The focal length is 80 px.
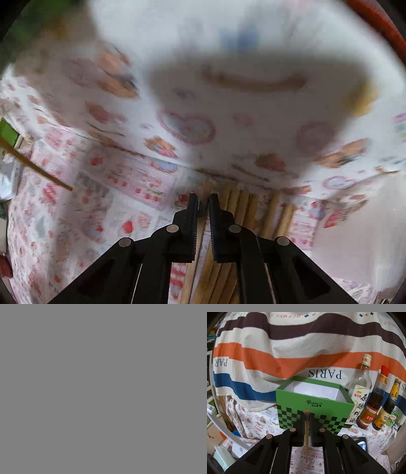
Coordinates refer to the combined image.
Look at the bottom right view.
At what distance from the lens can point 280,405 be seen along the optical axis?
0.174 metres

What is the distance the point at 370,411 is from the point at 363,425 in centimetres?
6.7

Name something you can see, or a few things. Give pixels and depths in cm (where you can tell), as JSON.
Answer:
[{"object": "phone", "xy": [362, 444], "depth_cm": 14.9}, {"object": "white rack", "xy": [222, 424]}, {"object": "open green checkered box", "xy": [314, 407], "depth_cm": 15.9}, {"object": "single wooden chopstick", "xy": [306, 430], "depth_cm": 12.9}, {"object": "small green carton", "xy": [392, 419]}, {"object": "striped cloth backdrop", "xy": [294, 353], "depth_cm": 18.0}]

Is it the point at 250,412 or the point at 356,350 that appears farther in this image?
the point at 250,412

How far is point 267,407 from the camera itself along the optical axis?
285mm

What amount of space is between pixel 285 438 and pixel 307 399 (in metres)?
0.099

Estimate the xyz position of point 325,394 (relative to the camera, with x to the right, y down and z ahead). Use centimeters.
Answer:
(7.2, -0.4, 28.3)

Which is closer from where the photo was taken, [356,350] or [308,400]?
[308,400]

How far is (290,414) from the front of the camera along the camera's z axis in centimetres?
18.0

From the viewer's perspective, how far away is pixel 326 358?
8.44 inches

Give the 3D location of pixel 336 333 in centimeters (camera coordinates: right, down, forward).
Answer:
(8.2, -16.1, 14.1)

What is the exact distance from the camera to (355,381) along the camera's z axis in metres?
0.180

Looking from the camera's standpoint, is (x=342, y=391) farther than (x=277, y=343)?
Yes

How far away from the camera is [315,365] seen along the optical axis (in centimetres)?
24.0

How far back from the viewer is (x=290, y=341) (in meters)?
0.168

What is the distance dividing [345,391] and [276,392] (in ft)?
0.610

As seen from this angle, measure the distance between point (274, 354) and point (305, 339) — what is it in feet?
0.347

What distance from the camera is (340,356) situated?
8.83 inches
